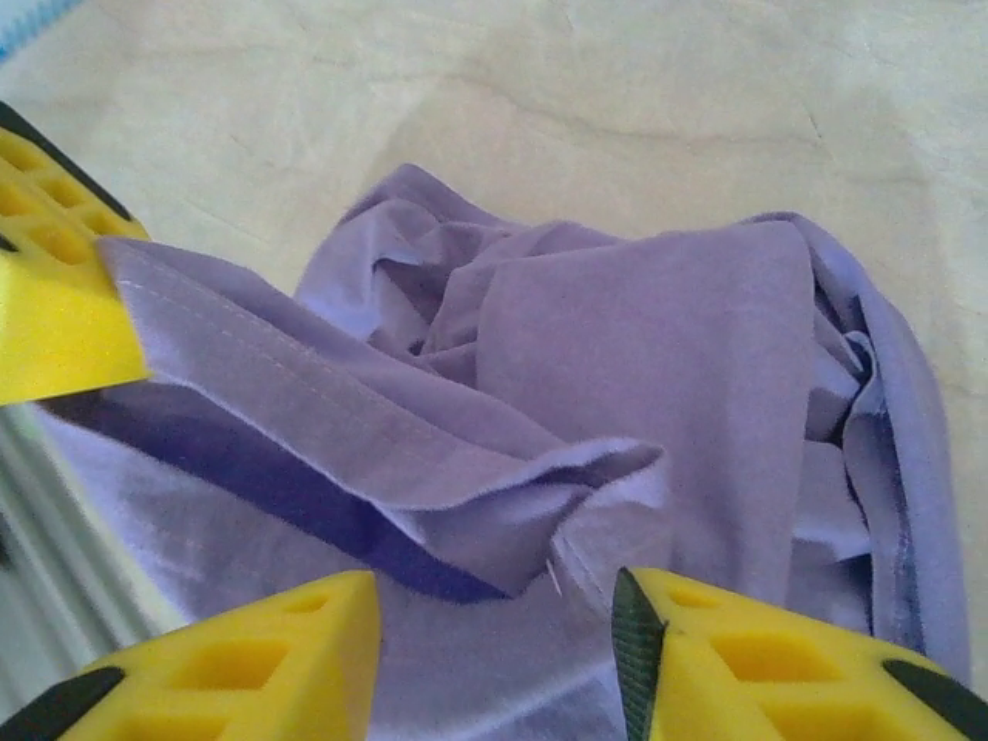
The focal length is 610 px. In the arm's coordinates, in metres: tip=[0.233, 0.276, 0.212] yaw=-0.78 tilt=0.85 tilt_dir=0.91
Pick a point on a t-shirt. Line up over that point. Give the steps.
T-shirt: pixel (618, 355)
Spot straight below the gripper: (522, 605)
Error right in the picture ≈ 0.031 m
Error up in the picture ≈ 0.078 m
Picture right, in the arm's axes = (cos(yaw), sin(yaw)) = (cos(-0.78), sin(-0.78)) = (0.711, -0.703)
Picture up, in the arm's axes = (-sin(yaw), cos(yaw)) = (0.703, 0.711)
Move = error right * picture right + error up * picture up = 0.031 * (0.711, -0.703) + 0.078 * (0.703, 0.711) = (0.077, 0.034) m
Goal = tip + move = (0.233, 0.276) + (0.077, 0.034) = (0.310, 0.310) m
Distance to move = sqrt(0.077^2 + 0.034^2) = 0.084 m
Already lined up (within 0.02 m)? 0.084 >= 0.02, so no
